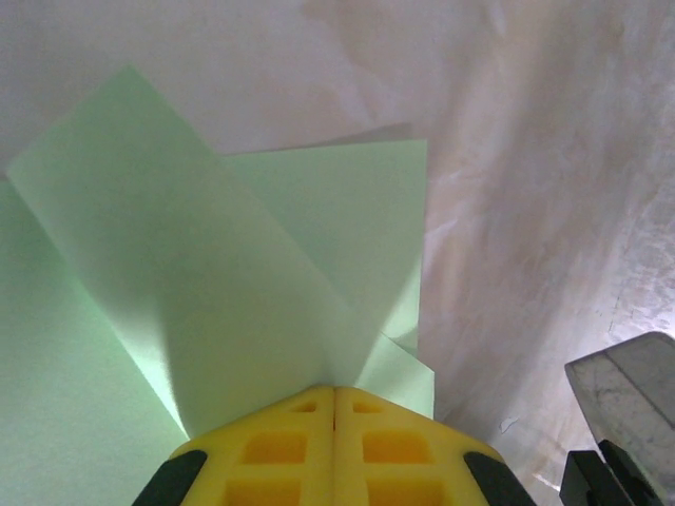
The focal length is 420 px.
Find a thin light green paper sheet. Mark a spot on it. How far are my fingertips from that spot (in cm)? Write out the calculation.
Where the fingertips would meet: at (334, 407), depth ≈ 9.4 cm
Thin light green paper sheet: at (228, 318), depth ≈ 7.2 cm
Ahead = object depth - fingertip depth = 7.2 - 9.4 = -2.2 cm
Right of the fingertips ≈ -1.9 cm
Down from the fingertips ≈ -2.3 cm
Total distance = √(ahead² + right² + down²) = √((-2.2)² + (-1.9)² + (-2.3)²) = 3.7 cm
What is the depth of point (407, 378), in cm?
11.2
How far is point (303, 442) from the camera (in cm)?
7.1
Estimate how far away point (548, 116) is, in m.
0.132
